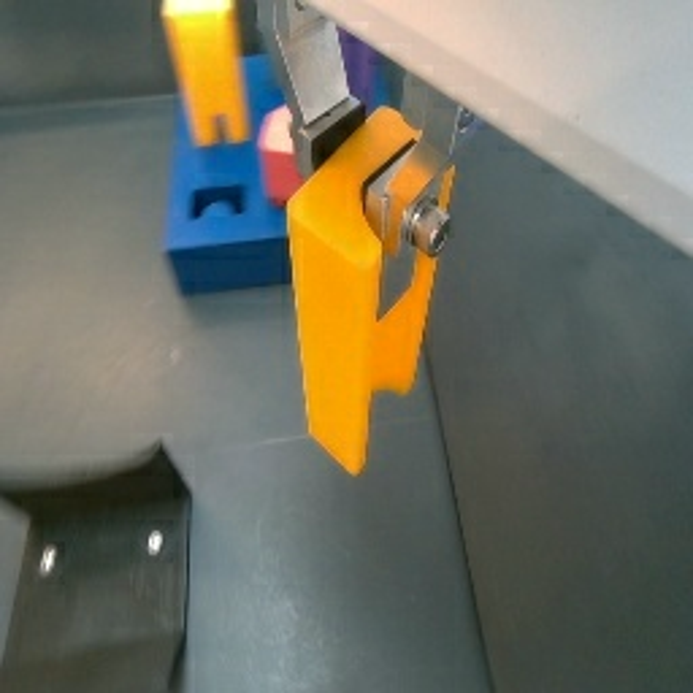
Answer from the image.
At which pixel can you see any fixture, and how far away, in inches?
(96, 572), 11.9 inches
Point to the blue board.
(217, 231)
